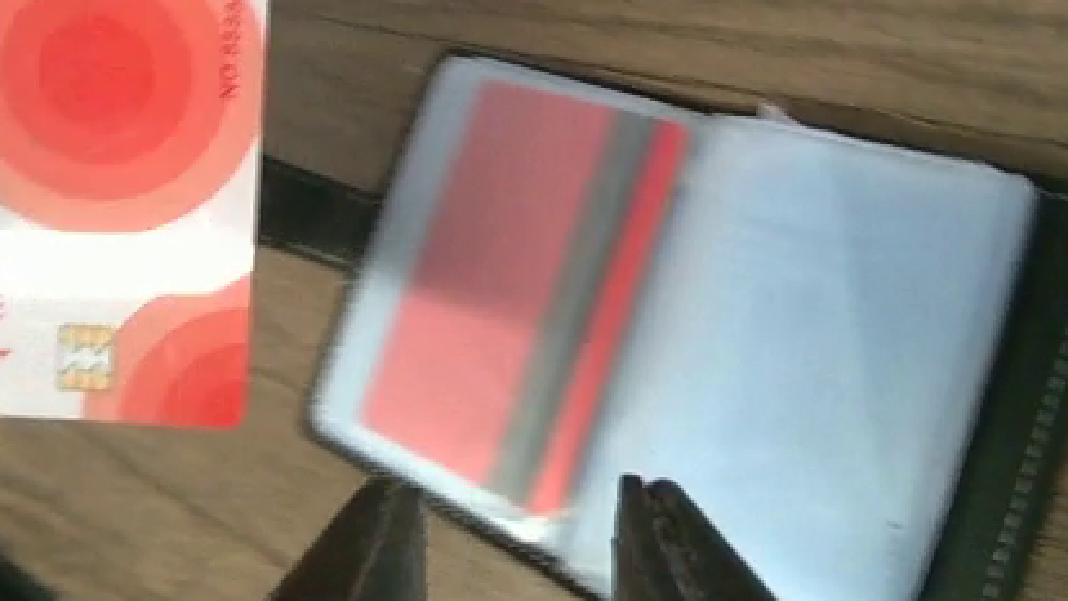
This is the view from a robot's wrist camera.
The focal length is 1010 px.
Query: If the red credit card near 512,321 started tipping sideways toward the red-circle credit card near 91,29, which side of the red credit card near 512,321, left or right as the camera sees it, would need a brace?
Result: left
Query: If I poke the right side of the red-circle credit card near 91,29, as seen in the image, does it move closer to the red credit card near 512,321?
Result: no
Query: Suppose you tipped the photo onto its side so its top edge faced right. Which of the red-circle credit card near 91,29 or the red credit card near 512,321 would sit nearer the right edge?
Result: the red-circle credit card
